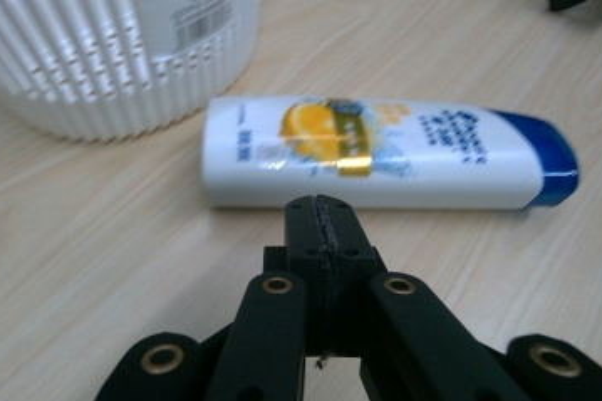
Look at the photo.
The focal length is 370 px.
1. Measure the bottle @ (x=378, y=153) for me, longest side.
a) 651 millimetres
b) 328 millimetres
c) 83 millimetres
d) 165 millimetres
d) 165 millimetres
